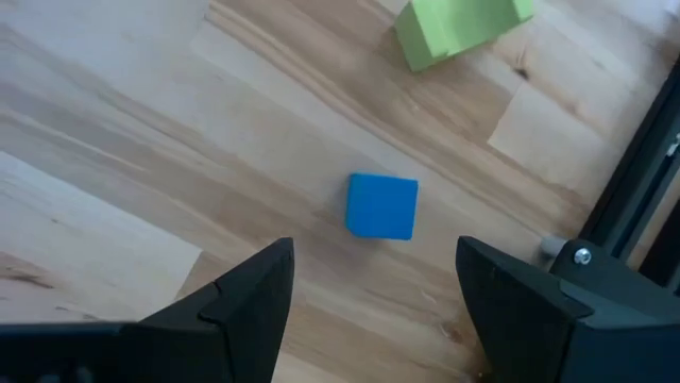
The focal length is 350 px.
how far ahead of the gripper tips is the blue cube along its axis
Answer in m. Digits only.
0.061
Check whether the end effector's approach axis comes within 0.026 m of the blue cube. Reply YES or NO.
YES.
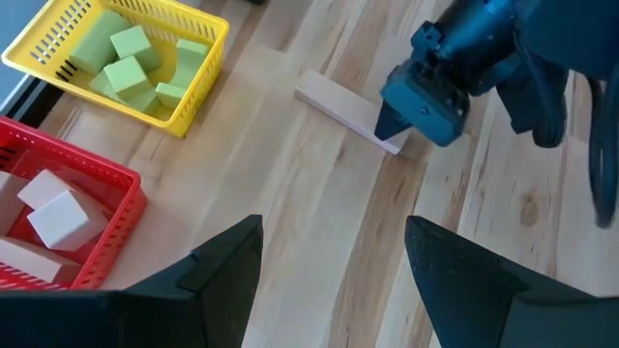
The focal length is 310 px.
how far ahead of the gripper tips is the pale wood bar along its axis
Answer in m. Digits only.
0.221
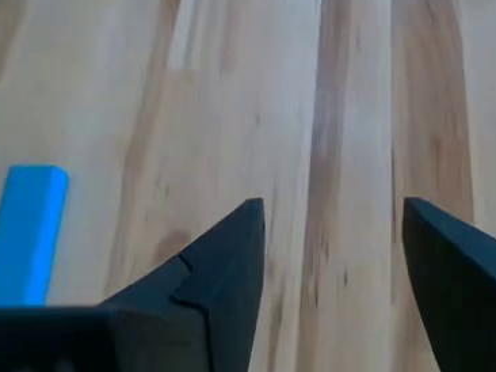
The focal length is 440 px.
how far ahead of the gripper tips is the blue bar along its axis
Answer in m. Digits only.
0.076
